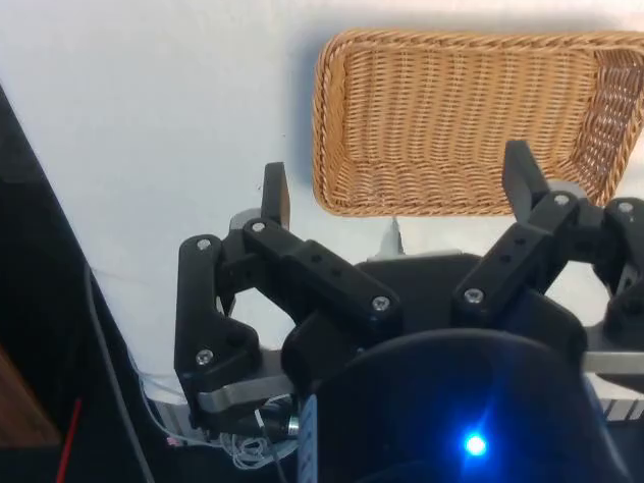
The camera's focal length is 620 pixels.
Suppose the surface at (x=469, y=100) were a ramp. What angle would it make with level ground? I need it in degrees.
2
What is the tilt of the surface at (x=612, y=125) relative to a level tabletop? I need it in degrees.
77
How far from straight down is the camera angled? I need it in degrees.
45
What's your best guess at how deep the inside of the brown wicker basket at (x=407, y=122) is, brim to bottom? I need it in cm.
5.3
